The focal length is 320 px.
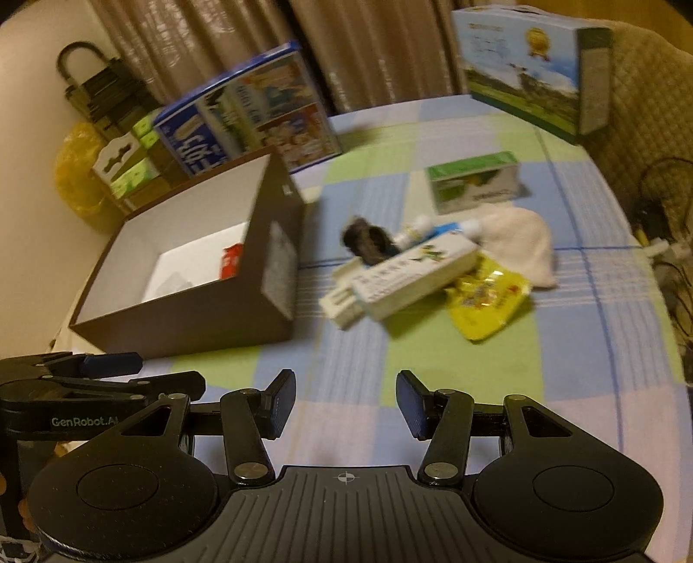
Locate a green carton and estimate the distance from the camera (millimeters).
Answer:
(474, 182), 348 millimeters

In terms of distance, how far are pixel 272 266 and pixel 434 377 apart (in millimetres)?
199

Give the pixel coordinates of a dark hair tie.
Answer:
(368, 243)

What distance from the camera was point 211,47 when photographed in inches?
48.06

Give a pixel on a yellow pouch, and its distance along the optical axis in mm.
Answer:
(487, 303), 291 mm

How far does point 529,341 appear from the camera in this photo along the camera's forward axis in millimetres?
265

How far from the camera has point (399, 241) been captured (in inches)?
13.65

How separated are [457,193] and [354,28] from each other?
1.320m

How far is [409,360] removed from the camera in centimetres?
29.8

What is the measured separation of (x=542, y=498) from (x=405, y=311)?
290 mm

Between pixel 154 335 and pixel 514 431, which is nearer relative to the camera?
pixel 514 431

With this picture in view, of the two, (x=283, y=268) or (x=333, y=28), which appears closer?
(x=283, y=268)

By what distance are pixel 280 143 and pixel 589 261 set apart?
0.503 meters

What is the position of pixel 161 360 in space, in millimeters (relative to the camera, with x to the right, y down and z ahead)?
(-267, 88, 408)

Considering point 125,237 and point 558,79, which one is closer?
point 558,79

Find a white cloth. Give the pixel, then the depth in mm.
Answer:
[517, 241], 285 mm

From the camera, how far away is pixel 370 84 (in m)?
1.346

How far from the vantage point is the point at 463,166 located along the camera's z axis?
1.134 feet

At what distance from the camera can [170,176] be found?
3.749 ft

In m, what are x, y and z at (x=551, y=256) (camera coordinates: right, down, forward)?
(0.208, -0.044, 0.281)

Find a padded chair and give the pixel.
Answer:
(649,95)

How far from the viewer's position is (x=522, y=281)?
0.270 meters

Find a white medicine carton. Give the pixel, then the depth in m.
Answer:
[416, 271], 0.289 m
